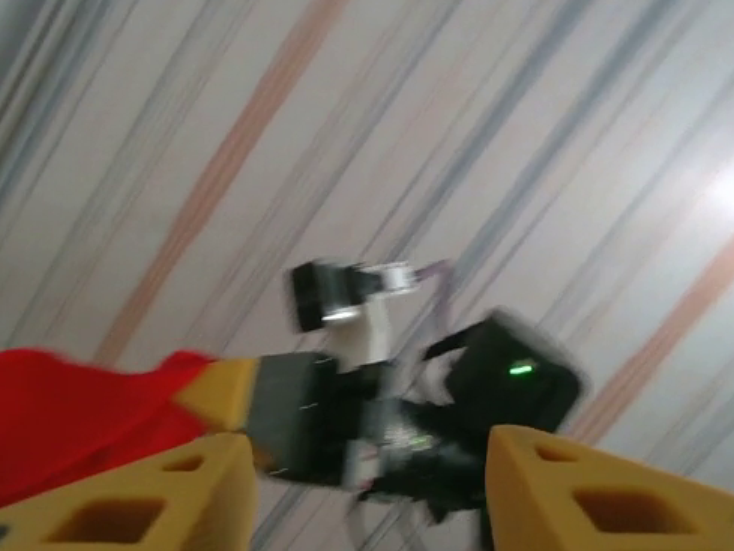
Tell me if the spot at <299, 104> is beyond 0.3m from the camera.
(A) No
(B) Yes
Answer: (B) Yes
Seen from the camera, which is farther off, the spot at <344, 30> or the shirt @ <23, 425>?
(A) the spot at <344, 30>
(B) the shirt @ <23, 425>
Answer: (A) the spot at <344, 30>
